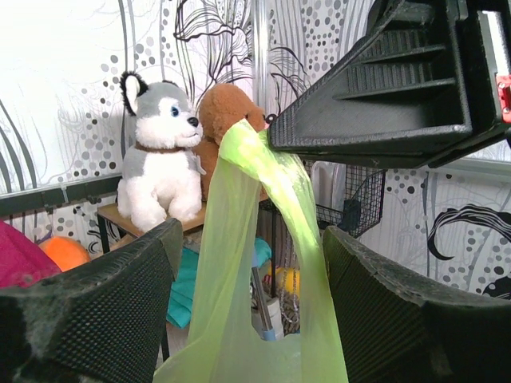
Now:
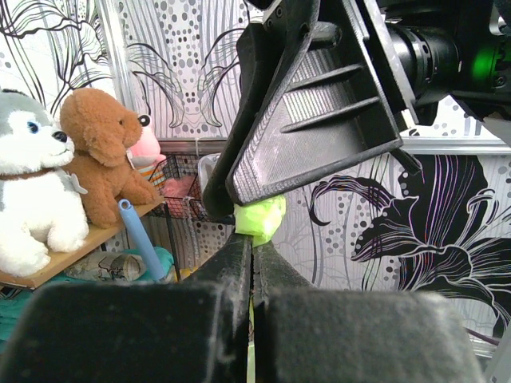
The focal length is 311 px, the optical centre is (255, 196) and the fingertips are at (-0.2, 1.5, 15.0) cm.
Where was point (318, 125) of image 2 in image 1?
[381, 100]
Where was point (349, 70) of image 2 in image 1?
[430, 50]
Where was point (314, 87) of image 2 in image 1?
[389, 62]
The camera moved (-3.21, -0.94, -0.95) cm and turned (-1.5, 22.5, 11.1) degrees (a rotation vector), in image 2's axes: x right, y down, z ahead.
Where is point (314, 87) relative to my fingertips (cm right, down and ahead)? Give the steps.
In image 1: (389, 62)
Lens distortion: small
With the camera's turn undone = (389, 62) rotated by (1.5, -22.5, -11.1) degrees = (234, 51)
Disparity in x = 234 - 314 = -80 px
Pixels from centre = 234 - 255 = -21 px
Depth = (focal length × move right - pixels from centre × move ahead) / disparity = (311 × (-3.21) - (-21) × (-0.95)) / (-80) = (-998.31 - 19.95) / (-80) = -1018.26 / (-80) = 12.7 cm
Right of the camera = (x - centre x) × depth / focal length = (314 - 255) × 12.7 / 311 = 2.4 cm
Down from the camera = (y - centre y) × depth / focal length = (87 - 196) × 12.7 / 311 = -4.5 cm
Offset = (right, down, depth) - fingertips = (2.4, -4.5, 12.7) - (-0.2, 1.5, 15.0) = (2.6, -6.0, -2.3) cm
Would the fingertips close on that exact spot? no
